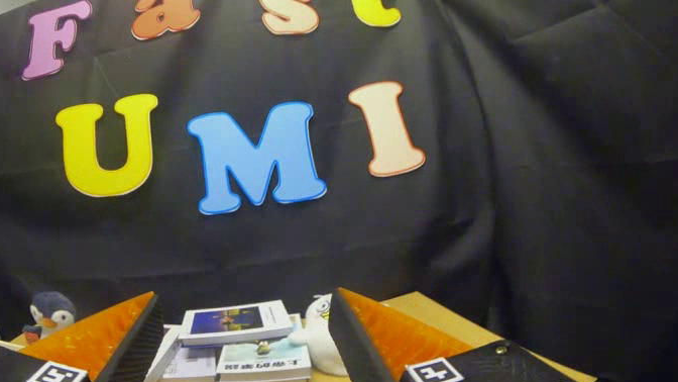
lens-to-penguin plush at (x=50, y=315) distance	17 inches
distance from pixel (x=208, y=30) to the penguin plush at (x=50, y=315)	40 inches
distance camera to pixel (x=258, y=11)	35 inches
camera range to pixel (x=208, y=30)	34 inches
